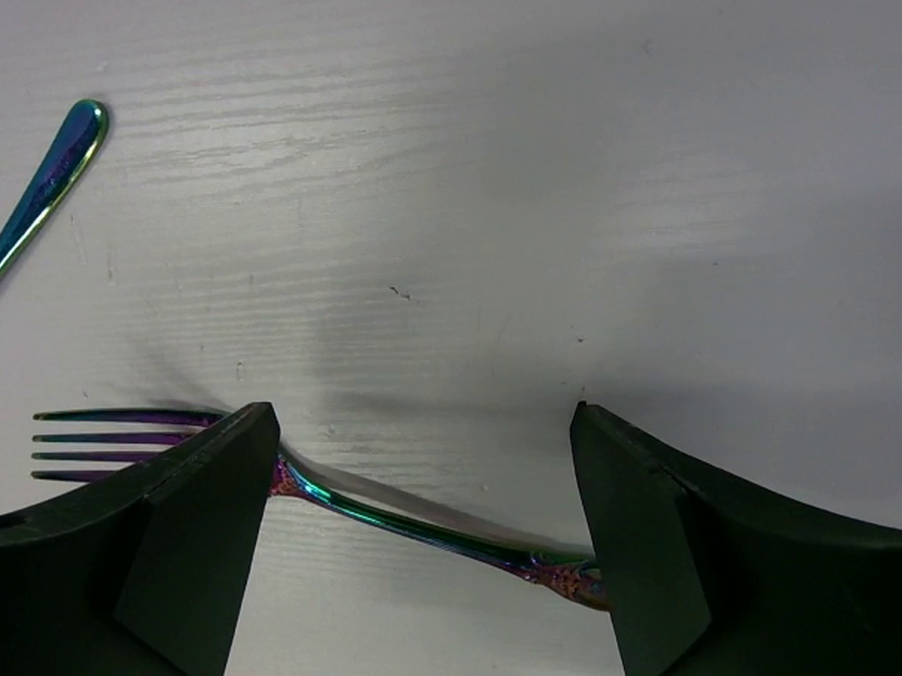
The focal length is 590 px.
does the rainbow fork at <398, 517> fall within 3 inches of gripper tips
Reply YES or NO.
YES
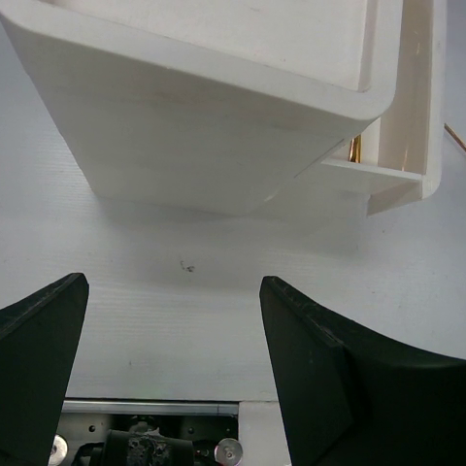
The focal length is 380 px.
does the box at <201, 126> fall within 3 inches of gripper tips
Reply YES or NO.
NO
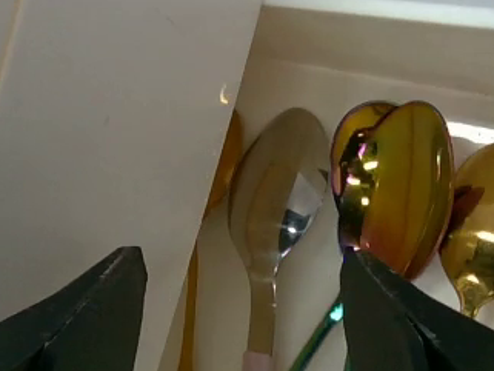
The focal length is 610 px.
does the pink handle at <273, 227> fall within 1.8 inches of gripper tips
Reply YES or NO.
NO
